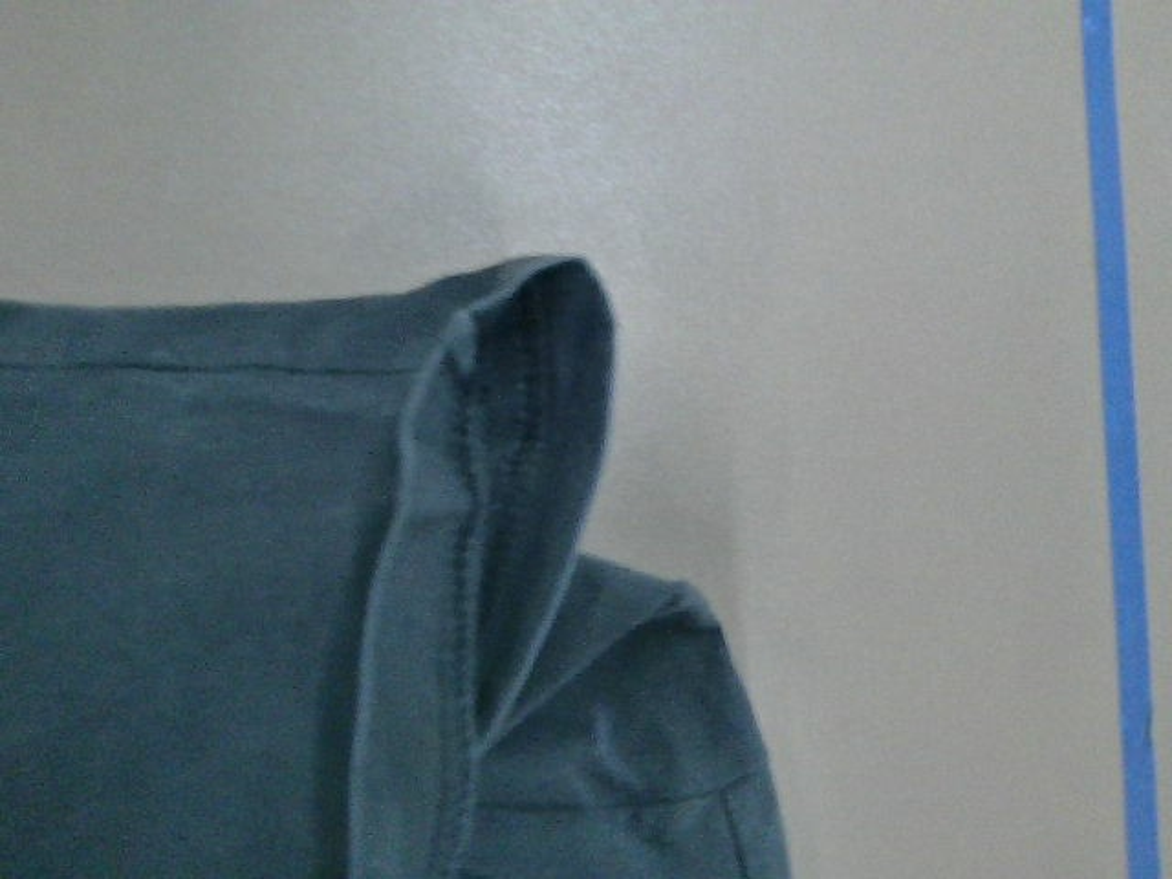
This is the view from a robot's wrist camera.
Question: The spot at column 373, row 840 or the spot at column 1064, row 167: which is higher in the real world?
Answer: The spot at column 373, row 840.

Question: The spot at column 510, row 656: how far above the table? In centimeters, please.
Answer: 3.1 cm.

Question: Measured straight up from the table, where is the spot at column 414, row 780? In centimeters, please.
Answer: 2.8 cm.

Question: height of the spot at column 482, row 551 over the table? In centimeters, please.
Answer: 2.4 cm.

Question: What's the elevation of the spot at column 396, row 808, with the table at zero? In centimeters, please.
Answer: 2.8 cm.

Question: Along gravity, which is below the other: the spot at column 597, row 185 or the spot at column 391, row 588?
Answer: The spot at column 597, row 185.

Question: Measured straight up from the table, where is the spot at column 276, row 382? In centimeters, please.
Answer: 1.6 cm.

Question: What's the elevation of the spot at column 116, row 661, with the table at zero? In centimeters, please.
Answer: 2.1 cm.

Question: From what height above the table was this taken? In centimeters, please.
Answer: 17.9 cm.

